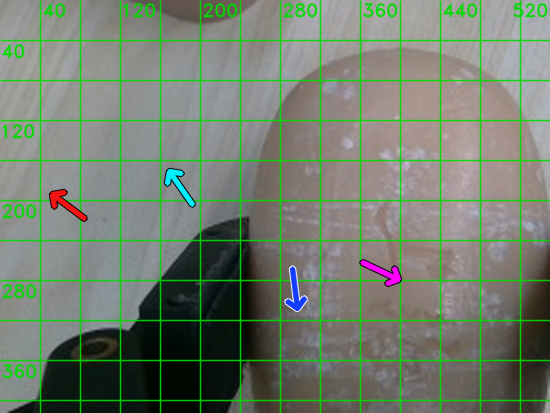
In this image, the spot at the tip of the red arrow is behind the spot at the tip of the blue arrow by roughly 70 mm.
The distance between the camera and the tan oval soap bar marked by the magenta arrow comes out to 72 mm.
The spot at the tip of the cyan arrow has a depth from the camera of 143 mm.
